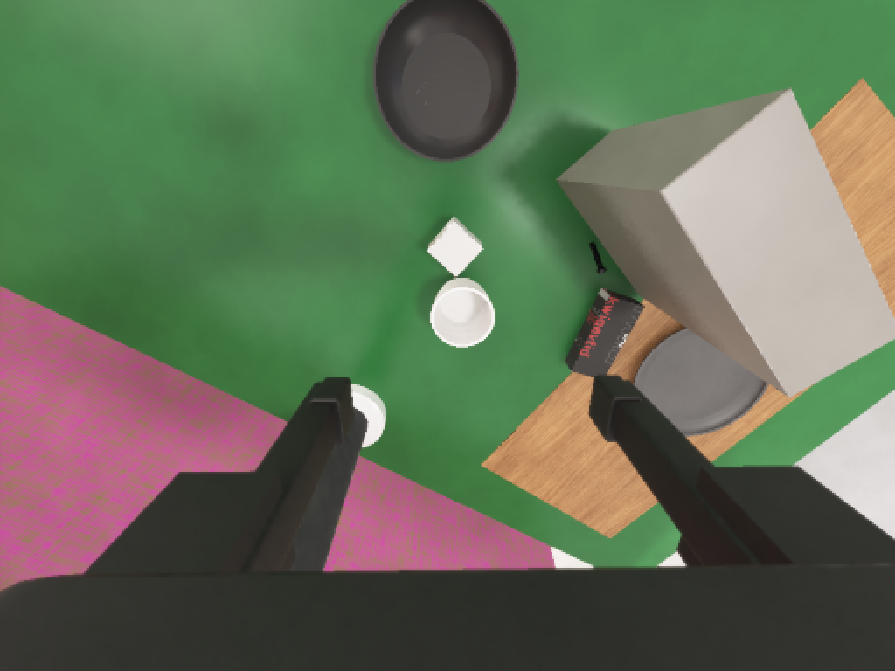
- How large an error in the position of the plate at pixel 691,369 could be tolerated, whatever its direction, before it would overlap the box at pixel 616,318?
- 4.2 cm
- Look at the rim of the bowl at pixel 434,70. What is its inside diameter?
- 11.6 cm
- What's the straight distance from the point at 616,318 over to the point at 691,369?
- 14.0 cm
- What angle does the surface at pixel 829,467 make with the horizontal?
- 90°
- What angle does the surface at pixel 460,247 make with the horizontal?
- 0°
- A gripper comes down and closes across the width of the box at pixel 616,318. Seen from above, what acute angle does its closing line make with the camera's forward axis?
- 73°
